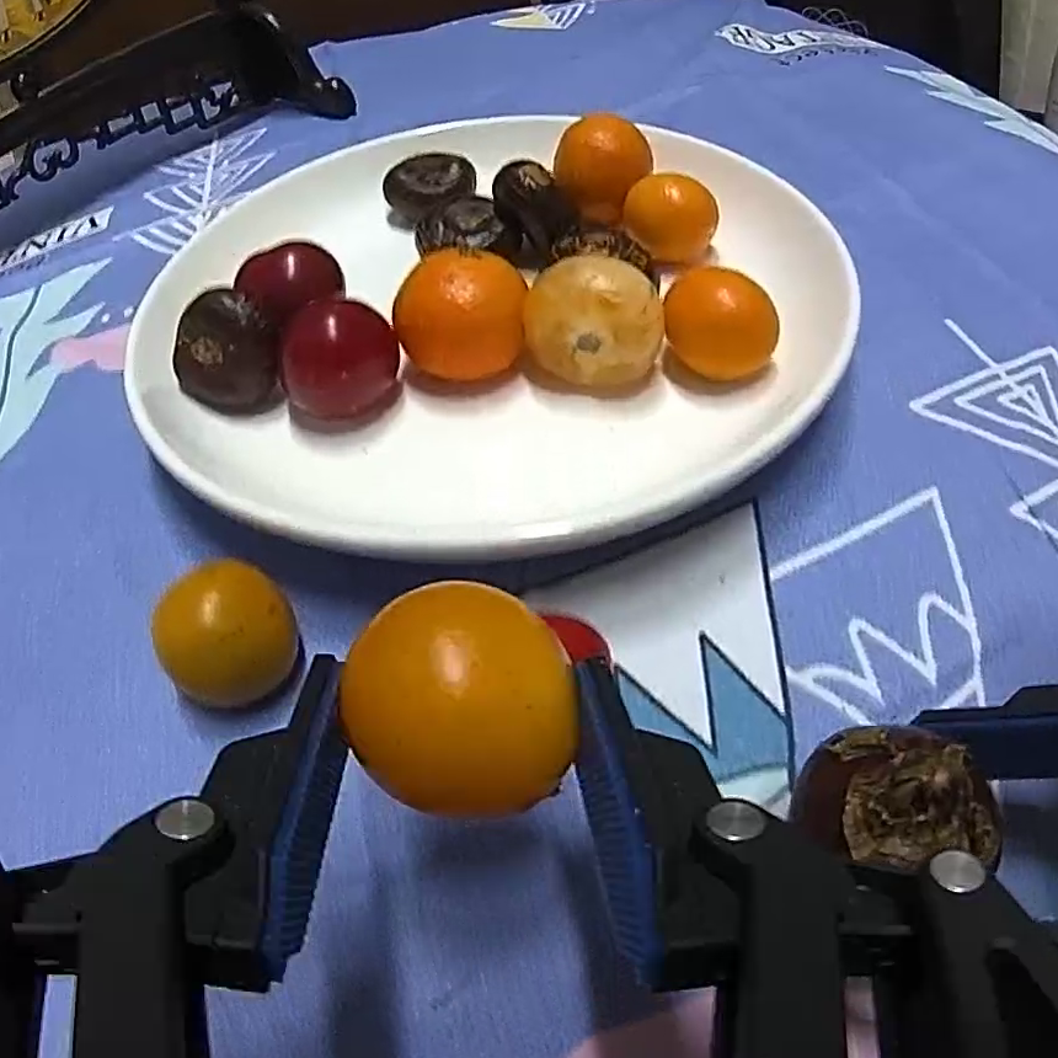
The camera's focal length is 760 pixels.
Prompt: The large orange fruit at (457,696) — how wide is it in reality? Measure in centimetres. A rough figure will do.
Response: 3

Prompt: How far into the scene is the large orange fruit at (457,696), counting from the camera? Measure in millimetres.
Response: 101

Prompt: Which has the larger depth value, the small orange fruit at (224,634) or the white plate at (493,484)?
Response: white plate

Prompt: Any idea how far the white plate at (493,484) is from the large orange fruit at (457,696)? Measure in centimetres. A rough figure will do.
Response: 12

